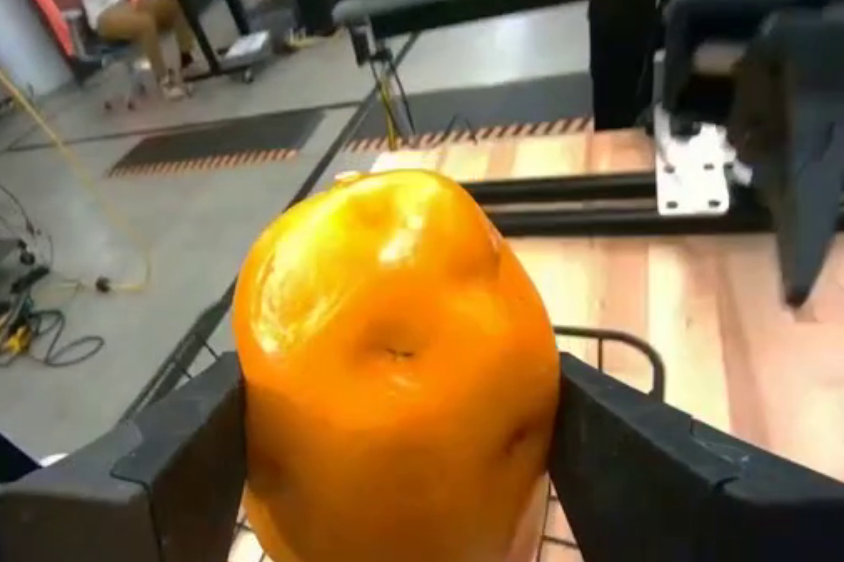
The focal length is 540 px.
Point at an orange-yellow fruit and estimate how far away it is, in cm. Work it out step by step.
Pixel: (396, 332)
Endpoints: (244, 372), (557, 372)
Apparent size = 557 - 244 = 313 px
True size ≈ 5.3 cm
Depth = focal length * true size / apparent size = 540 * 5.3 / 313 = 9.1 cm
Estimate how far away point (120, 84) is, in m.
5.049
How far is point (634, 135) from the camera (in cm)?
56.3
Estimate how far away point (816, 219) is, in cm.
14.4
